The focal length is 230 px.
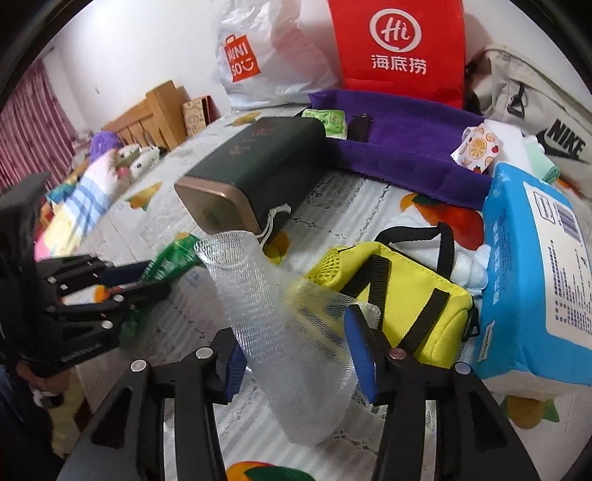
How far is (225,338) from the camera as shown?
0.087 m

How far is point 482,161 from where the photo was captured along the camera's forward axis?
0.520 ft

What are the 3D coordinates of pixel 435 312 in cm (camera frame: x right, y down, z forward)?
(7.6, 3.4, 10.9)

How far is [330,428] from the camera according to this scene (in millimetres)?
92

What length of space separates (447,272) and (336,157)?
0.146 m

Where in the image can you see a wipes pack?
[537,274]

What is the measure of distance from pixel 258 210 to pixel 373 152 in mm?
117

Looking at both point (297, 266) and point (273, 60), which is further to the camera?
point (273, 60)

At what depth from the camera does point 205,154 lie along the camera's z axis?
32.2cm

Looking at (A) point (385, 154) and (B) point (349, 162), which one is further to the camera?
(B) point (349, 162)

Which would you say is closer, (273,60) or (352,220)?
(352,220)

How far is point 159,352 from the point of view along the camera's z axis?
0.136m

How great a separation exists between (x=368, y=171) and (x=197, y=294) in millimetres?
184

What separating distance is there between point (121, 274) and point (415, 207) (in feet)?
0.862

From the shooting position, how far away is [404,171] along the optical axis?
0.178m

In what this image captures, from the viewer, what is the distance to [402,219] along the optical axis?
0.173 meters

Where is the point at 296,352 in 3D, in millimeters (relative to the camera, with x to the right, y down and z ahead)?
(-2, 47, 99)

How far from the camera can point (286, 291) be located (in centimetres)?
12.4

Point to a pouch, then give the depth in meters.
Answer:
(400, 296), 0.126 meters
